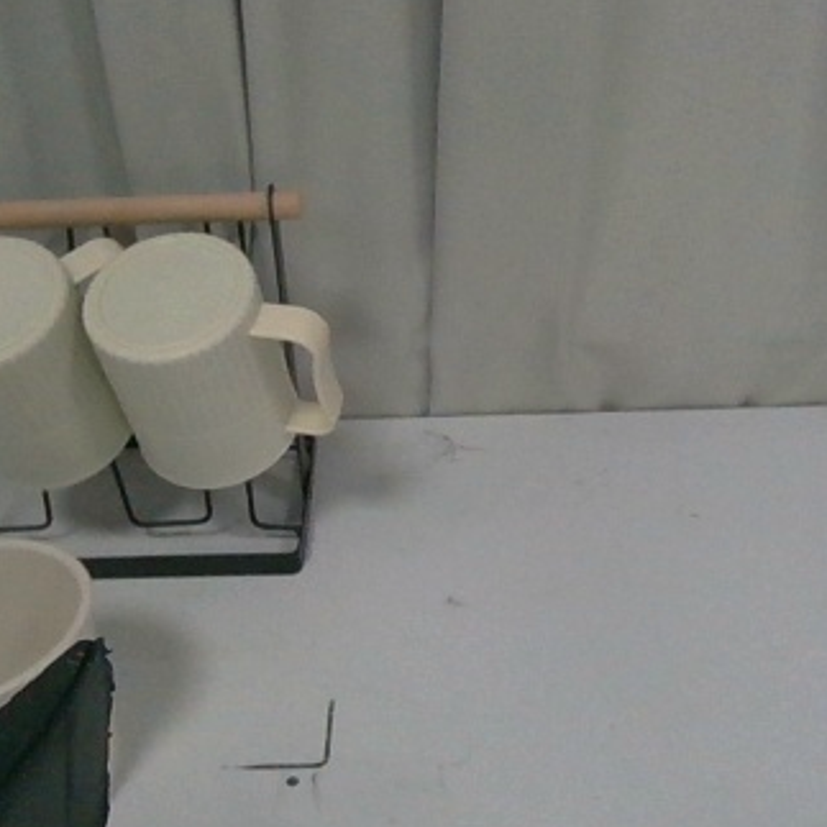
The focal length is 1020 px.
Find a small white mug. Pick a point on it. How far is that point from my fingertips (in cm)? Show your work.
Where the fingertips would meet: pixel (483, 645), depth: about 10.0 cm
Small white mug: pixel (188, 339), depth: about 42.2 cm
Forward = object depth - fingertip depth = 42.2 - 10.0 = 32.2 cm
Right of the fingertips: about -9.7 cm
Down from the fingertips: about -5.5 cm
Straight-line distance = sqrt(forward^2 + right^2 + down^2) = sqrt(32.2^2 + (-9.7)^2 + (-5.5)^2) = 34.1 cm
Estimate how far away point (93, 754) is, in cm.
9.5
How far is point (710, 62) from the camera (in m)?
0.513
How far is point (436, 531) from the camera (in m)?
0.554
